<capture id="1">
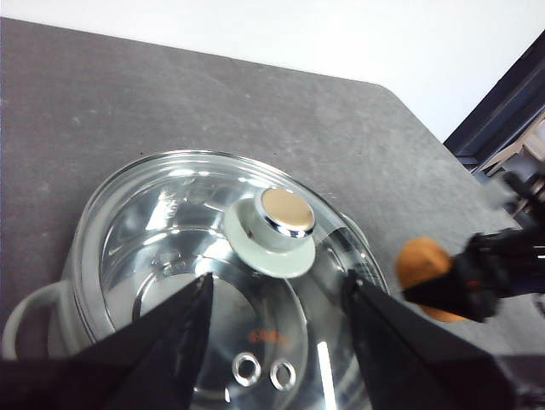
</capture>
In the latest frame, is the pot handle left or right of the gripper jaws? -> Left
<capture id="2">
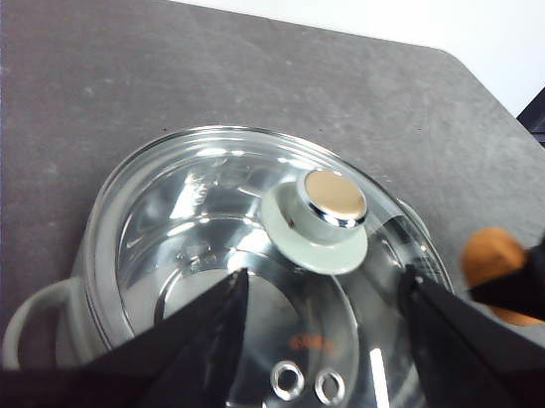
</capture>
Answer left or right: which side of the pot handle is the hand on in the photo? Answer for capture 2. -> Right
